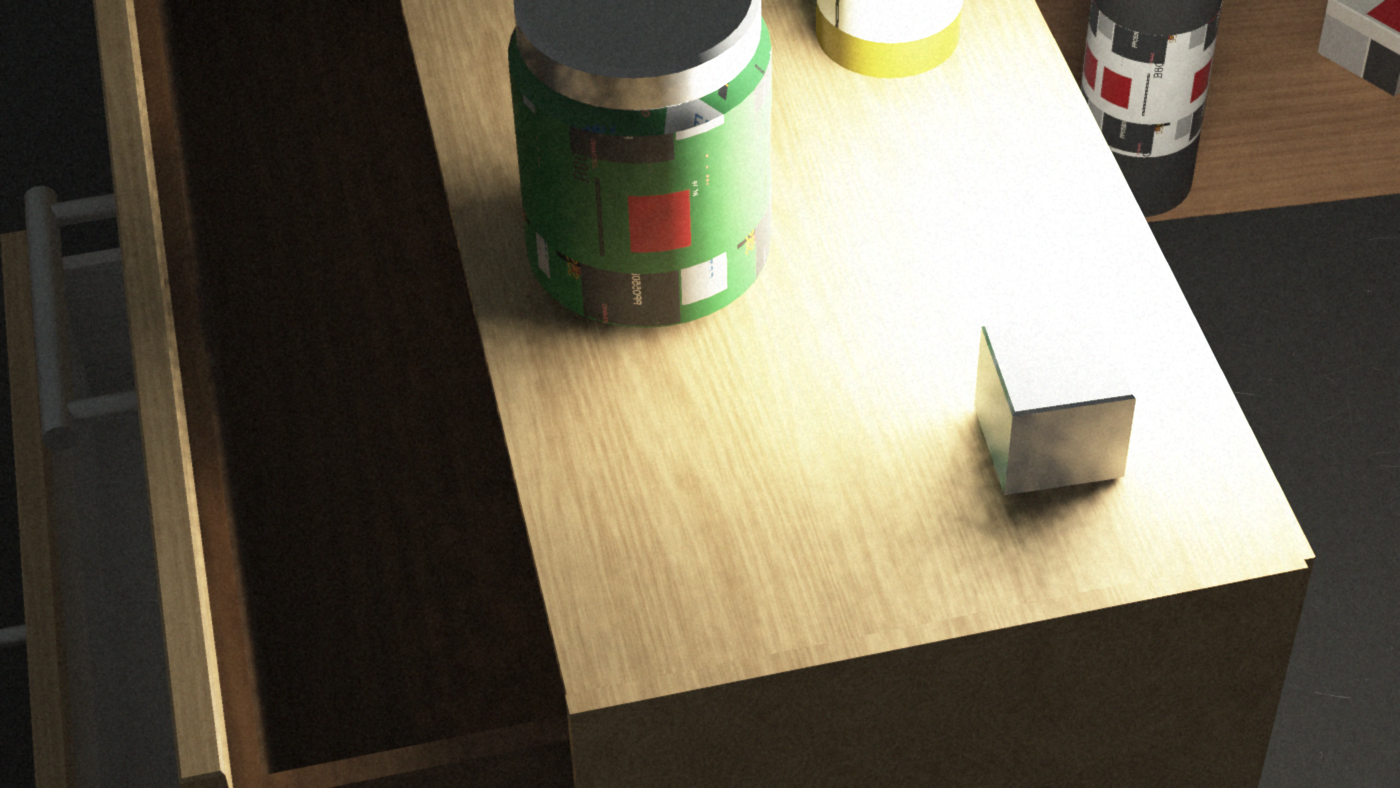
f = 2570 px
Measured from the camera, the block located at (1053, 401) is 68.6 centimetres away.
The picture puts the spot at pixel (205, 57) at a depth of 100.7 centimetres.
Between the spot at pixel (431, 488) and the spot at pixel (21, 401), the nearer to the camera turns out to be the spot at pixel (431, 488).
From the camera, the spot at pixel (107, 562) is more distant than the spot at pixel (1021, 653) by 42.9 centimetres.
